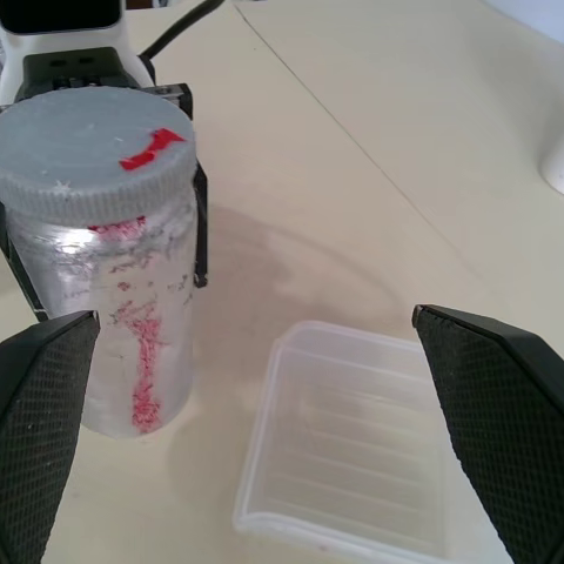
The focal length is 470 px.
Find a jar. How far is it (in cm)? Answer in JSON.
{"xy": [91, 167], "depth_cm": 10.0}
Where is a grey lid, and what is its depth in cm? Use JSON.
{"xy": [56, 147], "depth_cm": 10.4}
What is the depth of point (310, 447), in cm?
22.9
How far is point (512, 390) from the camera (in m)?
0.069
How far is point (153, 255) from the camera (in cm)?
11.4
